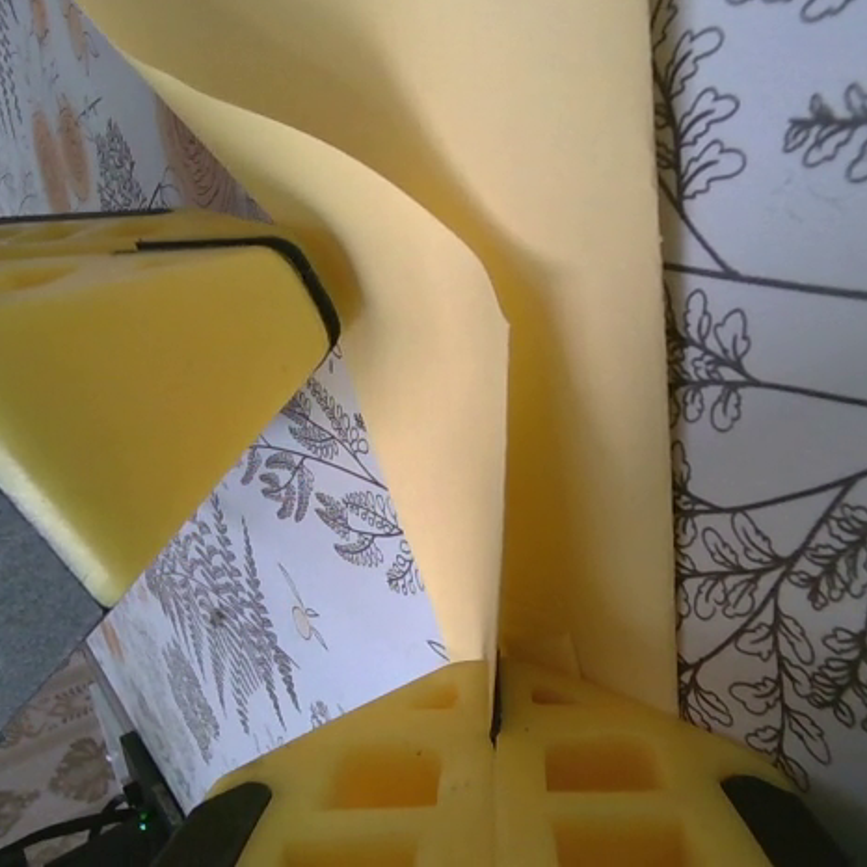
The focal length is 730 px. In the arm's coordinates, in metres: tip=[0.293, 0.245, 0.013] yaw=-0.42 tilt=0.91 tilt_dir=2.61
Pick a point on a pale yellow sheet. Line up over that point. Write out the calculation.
Pale yellow sheet: at (456, 121)
Spot straight below the gripper: (519, 682)
Error right in the picture: about -0.002 m
Error up in the picture: about 0.068 m
Picture right, in the arm's axes = (cos(yaw), sin(yaw)) = (cos(-0.42), sin(-0.42)) = (0.913, -0.408)
Picture up, in the arm's axes = (-sin(yaw), cos(yaw)) = (0.408, 0.913)
Move = error right * picture right + error up * picture up = -0.002 * (0.913, -0.408) + 0.068 * (0.408, 0.913) = (0.026, 0.063) m
Target = tip + move = (0.293, 0.245) + (0.026, 0.063) = (0.319, 0.308) m
Length of the move = sqrt(0.026^2 + 0.063^2) = 0.068 m
Lined up to begin with (within 0.02 m)? 0.068 >= 0.02, so no
